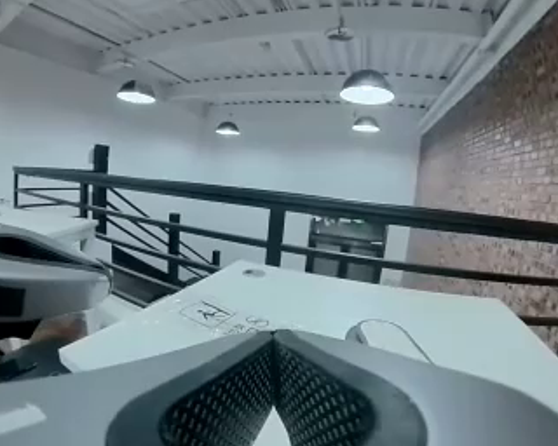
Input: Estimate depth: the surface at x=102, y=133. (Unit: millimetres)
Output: About 3936 millimetres.
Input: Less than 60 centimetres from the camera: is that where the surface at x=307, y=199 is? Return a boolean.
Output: False
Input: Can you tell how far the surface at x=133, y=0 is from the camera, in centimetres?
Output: About 177.8 centimetres.
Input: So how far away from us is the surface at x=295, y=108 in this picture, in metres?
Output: About 5.881 metres.
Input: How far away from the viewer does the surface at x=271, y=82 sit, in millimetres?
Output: About 4457 millimetres.
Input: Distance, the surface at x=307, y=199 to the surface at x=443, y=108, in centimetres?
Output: About 392.6 centimetres.
